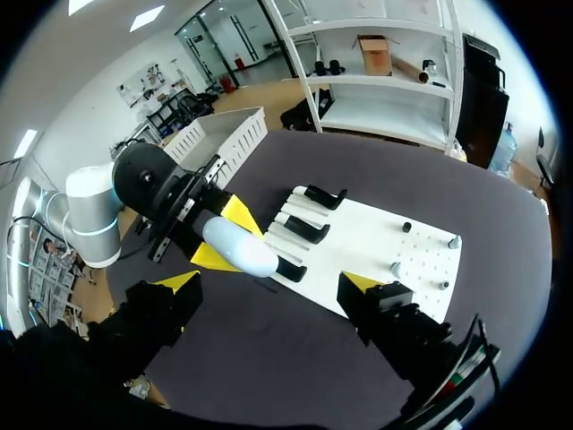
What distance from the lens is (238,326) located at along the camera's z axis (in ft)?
0.76

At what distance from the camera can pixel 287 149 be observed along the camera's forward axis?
16.46 inches

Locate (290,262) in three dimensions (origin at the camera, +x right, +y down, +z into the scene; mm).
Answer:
(21, 75, 259)

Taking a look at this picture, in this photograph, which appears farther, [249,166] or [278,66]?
[278,66]

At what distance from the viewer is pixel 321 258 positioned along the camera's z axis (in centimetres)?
24.4

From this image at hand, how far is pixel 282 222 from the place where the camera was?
0.989ft

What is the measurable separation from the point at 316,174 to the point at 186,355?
0.40 meters

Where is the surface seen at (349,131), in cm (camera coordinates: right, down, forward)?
(62.9, -66.0, 142.7)

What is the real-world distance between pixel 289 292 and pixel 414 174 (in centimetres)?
28.5

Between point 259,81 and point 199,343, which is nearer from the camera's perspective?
point 199,343

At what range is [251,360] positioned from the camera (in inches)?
7.69

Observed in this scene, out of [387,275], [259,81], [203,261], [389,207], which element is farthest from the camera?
[259,81]

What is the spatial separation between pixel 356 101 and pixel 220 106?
275.8 cm

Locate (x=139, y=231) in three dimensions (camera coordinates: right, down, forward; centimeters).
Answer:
(-40.5, 6.7, 45.6)

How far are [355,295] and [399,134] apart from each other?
1.49 m

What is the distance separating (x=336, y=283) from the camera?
21.8cm

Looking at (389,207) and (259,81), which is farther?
(259,81)

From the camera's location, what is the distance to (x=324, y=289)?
21.9 centimetres

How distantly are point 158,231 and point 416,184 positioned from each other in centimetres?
37.0

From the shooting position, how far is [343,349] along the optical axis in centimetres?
17.0

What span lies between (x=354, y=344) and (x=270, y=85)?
12.261ft

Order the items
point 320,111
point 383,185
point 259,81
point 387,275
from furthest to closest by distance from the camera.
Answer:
point 259,81, point 320,111, point 383,185, point 387,275

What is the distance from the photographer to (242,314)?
0.24 m
